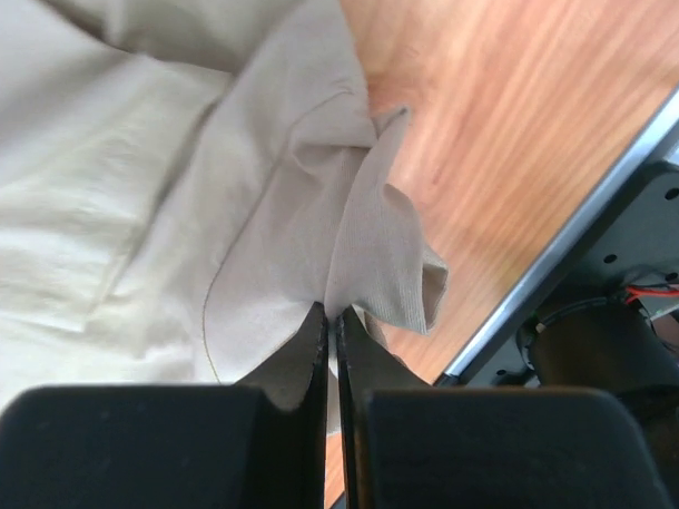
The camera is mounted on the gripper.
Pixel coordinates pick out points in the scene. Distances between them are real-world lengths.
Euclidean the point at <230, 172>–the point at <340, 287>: 8.1 cm.
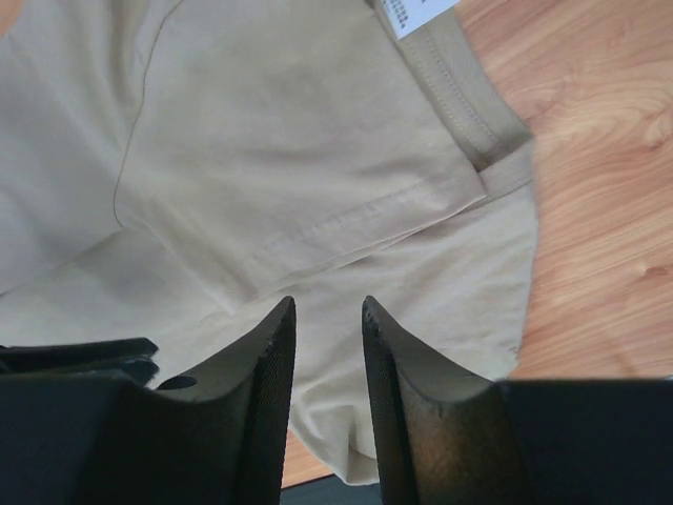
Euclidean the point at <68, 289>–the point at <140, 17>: 21.0 cm.
